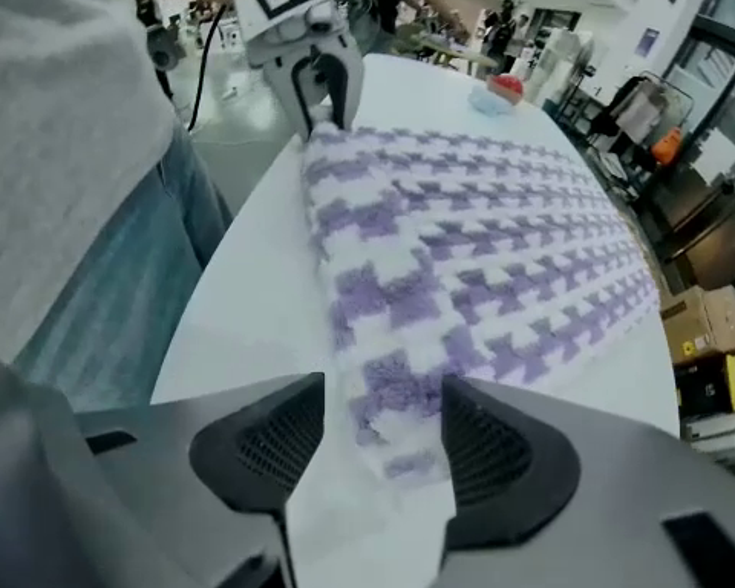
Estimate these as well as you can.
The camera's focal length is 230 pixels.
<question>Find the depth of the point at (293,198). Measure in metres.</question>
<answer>0.201 metres.</answer>
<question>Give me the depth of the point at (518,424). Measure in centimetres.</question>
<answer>Approximately 6.6 centimetres.</answer>
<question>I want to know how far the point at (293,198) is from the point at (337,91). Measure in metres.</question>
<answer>The distance is about 0.138 metres.</answer>
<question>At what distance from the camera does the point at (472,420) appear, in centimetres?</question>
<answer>Depth: 8.6 centimetres.</answer>
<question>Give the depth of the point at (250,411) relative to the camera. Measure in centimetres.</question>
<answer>Approximately 7.2 centimetres.</answer>
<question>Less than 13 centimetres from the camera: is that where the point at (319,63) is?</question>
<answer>no</answer>
